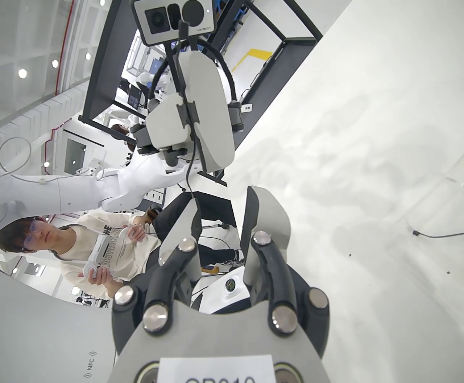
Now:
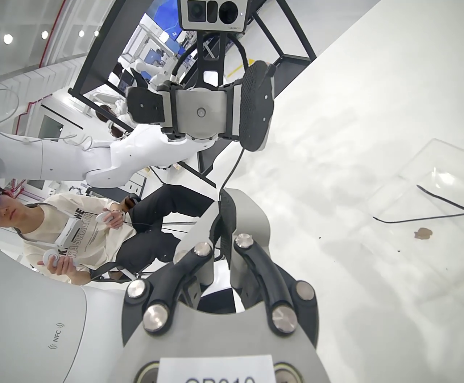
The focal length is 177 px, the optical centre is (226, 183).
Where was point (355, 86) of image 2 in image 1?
[372, 63]
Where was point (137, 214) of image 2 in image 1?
[160, 224]
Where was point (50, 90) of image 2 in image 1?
[69, 115]
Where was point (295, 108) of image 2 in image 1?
[305, 99]
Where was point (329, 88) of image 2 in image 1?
[341, 71]
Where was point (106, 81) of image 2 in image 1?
[113, 101]
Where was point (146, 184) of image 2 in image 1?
[167, 192]
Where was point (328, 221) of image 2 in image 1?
[358, 233]
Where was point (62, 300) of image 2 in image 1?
[91, 326]
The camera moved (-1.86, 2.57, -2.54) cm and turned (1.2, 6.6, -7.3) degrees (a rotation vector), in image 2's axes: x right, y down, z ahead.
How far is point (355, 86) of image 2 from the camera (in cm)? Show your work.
Same point in image 1: (372, 63)
Lens distortion: too large to triangulate
Depth by eye ≈ 27.9 cm
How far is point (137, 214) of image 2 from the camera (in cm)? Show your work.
Same point in image 1: (160, 224)
Lens distortion: small
Corrected for the turn = (160, 224) rotated by (-1.2, -6.6, 7.3) degrees = (130, 220)
Disparity in x = 130 - 137 = -7 px, too small to triangulate
Depth by eye ≈ 91.8 cm
